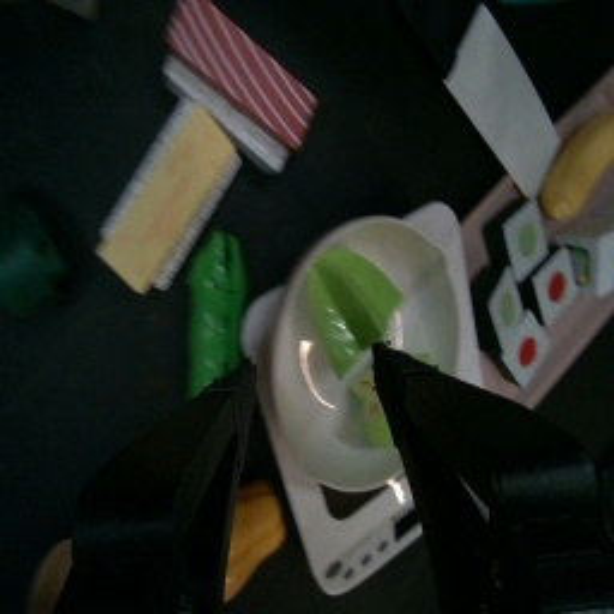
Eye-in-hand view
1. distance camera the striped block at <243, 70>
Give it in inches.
About 7.6in from the camera.
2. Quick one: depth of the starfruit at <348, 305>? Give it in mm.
It's about 190mm away.
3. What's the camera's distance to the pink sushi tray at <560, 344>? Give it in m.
Maybe 0.331m.
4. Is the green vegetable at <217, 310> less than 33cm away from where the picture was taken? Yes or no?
Yes
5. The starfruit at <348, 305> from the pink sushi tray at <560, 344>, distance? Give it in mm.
Roughly 248mm.
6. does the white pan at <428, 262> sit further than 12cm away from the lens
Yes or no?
Yes
